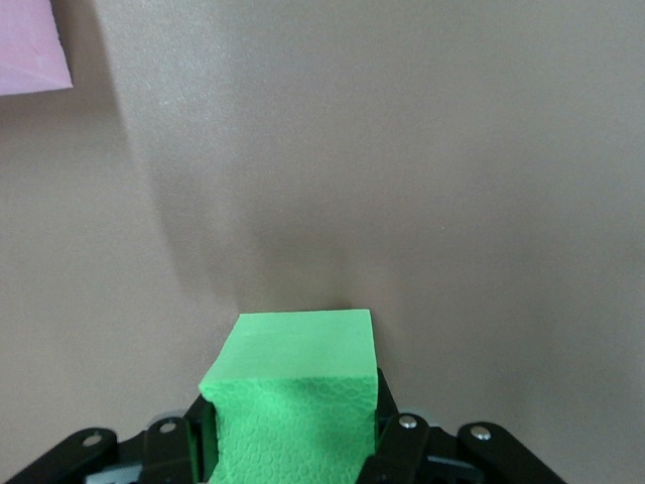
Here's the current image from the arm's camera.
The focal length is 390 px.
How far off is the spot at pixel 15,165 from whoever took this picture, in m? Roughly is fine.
0.16 m.

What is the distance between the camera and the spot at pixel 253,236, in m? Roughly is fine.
0.17 m.

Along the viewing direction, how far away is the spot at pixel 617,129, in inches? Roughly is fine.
7 in.

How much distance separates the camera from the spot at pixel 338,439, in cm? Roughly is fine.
13 cm.

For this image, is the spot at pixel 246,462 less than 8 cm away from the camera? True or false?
False.

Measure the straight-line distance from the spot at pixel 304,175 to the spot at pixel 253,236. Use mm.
35 mm.

